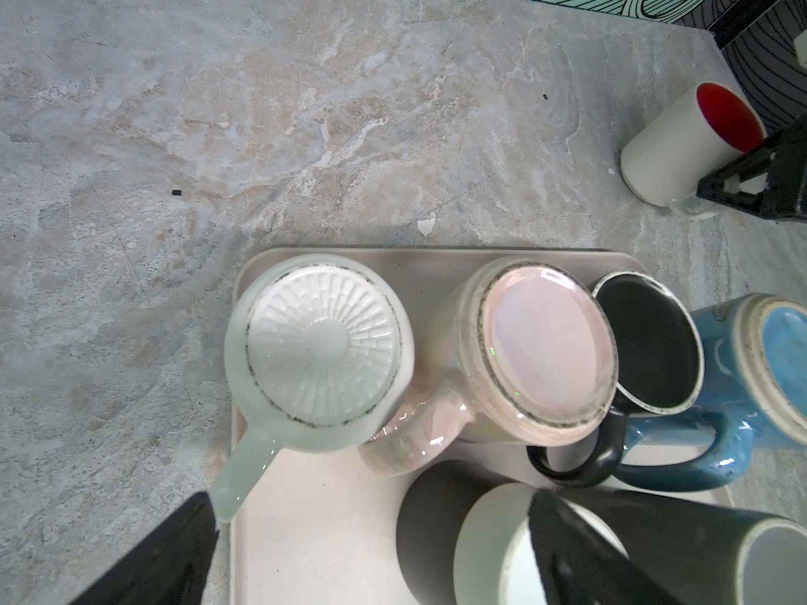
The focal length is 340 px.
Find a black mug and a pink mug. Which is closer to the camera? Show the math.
Black mug: pixel (647, 345), depth: about 19.9 cm
Pink mug: pixel (543, 345), depth: about 16.1 cm
Comparison: 16.1 < 19.9
Answer: pink mug
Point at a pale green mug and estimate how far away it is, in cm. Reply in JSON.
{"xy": [322, 350], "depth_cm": 16.1}
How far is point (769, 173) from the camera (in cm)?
28.9
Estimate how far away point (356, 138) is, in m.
0.327
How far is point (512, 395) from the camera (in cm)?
14.7
